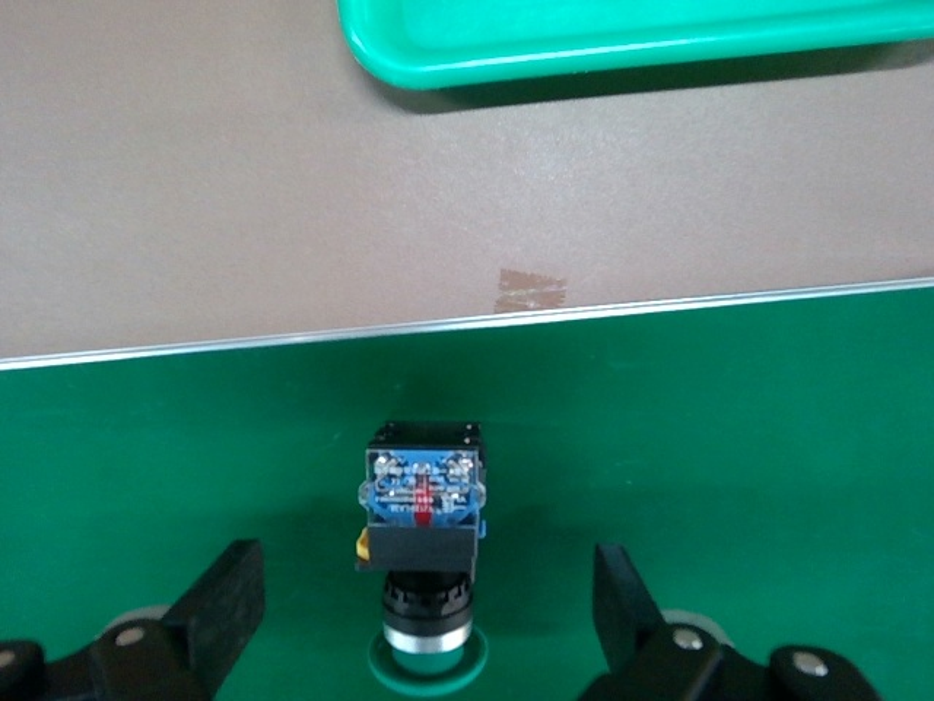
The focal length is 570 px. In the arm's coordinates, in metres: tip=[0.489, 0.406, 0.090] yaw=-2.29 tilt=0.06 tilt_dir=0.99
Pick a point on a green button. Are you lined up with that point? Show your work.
Green button: at (422, 562)
Where the gripper would land: (433, 558)
Offset right in the picture ≈ -0.001 m
Offset up in the picture ≈ 0.007 m
Picture right, in the arm's axes = (cos(yaw), sin(yaw)) = (cos(-2.29), sin(-2.29)) = (-0.659, -0.752)
Picture up, in the arm's axes = (-sin(yaw), cos(yaw)) = (0.752, -0.659)
Move = offset right · picture right + offset up · picture up = -0.001 · (-0.659, -0.752) + 0.007 · (0.752, -0.659) = (0.006, -0.004) m
New position = tip + move = (0.489, 0.406) + (0.006, -0.004) = (0.495, 0.402) m
Length of the move = √(0.006² + (-0.004)²) = 0.007 m
Lined up (within 0.02 m)? 0.007 < 0.02, so yes
